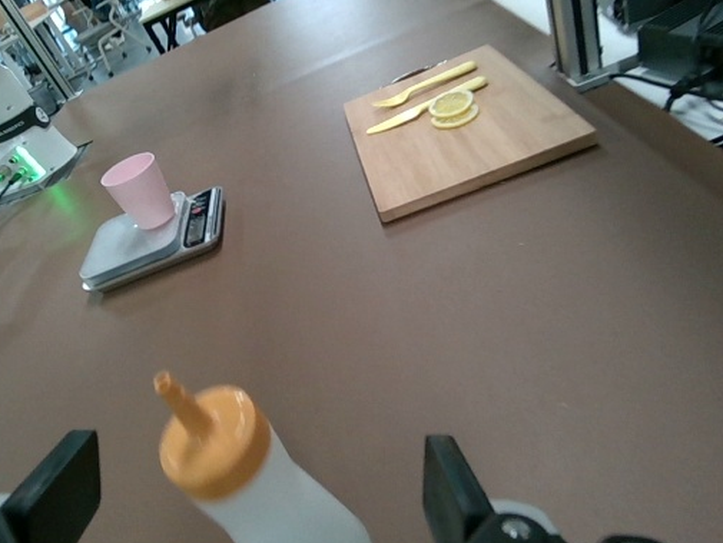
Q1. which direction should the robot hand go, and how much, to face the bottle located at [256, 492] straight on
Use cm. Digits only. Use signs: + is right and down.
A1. -1.0, +6.9

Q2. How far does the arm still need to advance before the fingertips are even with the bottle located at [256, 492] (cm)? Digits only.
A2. 9.1

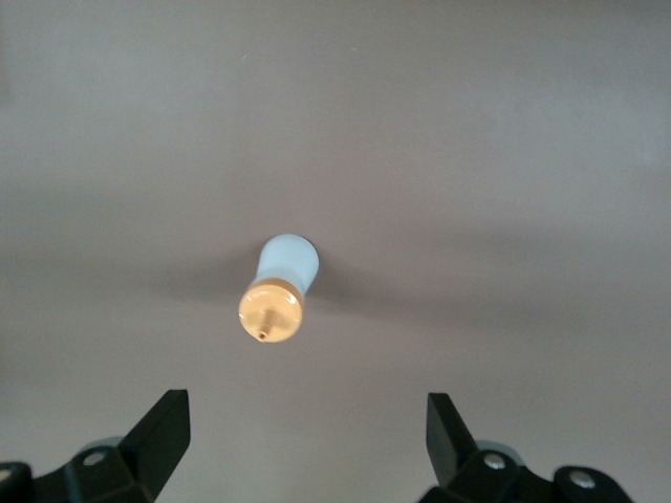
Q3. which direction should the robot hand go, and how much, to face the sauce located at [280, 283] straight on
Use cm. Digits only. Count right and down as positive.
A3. -3.7, -1.2

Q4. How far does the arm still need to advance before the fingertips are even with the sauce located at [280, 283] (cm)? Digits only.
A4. 18.8

